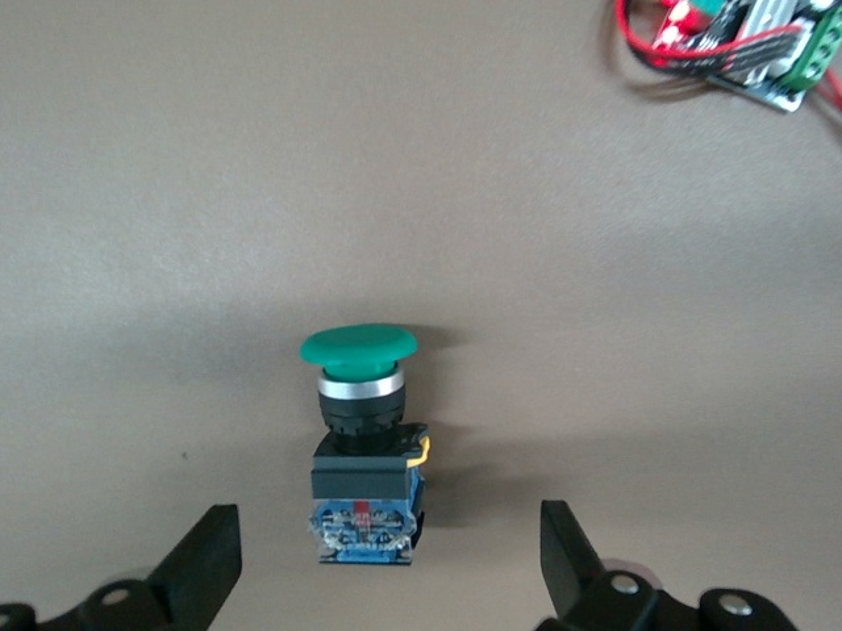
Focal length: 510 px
length the green-capped button at (355, 354) please
[centimetres] Leave out the unit.
3.6
Please report the distance between the lens and the green-capped button at (355, 354). [centimetres] Leave out the unit.
16.1
